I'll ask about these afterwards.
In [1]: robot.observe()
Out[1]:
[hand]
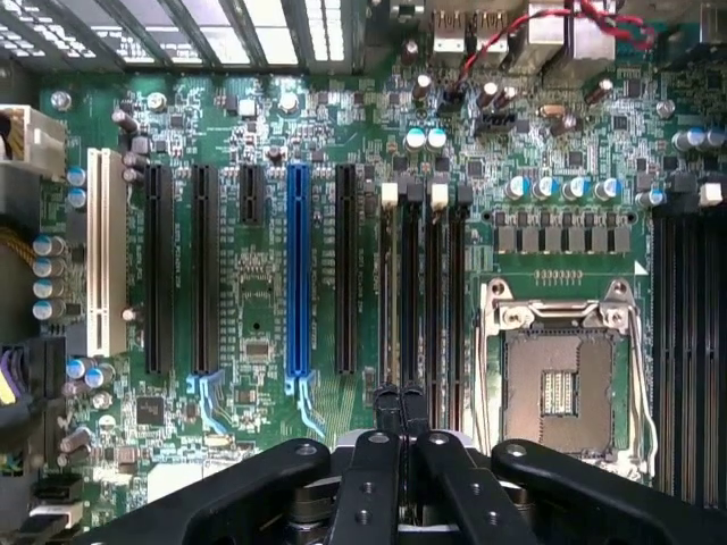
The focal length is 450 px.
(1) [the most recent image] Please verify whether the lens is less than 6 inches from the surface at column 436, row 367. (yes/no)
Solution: No.
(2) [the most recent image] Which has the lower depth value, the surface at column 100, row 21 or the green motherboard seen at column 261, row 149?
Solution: The surface at column 100, row 21.
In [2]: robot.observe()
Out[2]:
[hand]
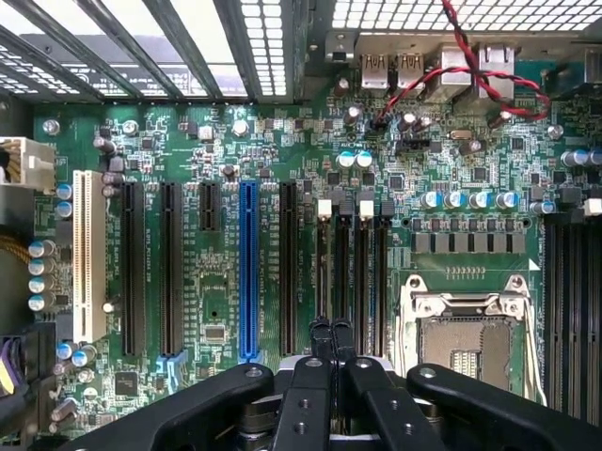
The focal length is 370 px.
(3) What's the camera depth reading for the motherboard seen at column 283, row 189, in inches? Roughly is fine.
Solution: Approx. 7 inches.
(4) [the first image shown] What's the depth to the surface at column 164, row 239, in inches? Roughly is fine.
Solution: Approx. 8 inches.
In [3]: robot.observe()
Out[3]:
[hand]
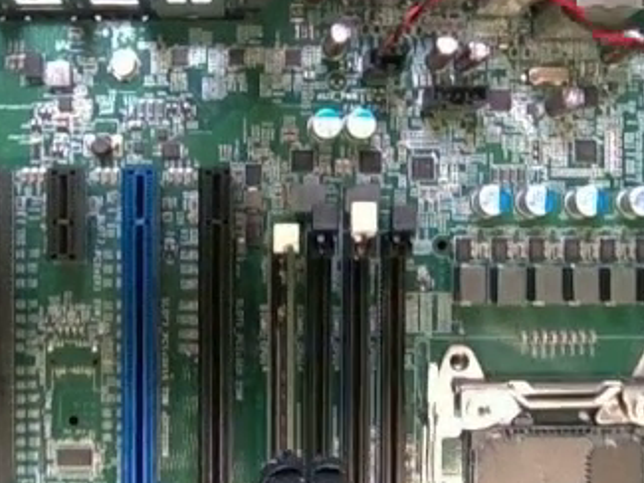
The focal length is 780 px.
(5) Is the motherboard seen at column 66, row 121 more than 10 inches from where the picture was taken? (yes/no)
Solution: No.
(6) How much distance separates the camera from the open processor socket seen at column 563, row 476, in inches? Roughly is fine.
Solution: Approx. 9 inches.
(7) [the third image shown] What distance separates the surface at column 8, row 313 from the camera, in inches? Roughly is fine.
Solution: Approx. 8 inches.
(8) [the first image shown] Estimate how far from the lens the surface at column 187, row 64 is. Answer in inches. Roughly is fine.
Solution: Approx. 8 inches.
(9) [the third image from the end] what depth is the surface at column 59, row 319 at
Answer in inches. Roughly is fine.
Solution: Approx. 8 inches.
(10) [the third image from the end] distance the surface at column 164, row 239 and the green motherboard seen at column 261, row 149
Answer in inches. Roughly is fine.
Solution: Approx. 2 inches.
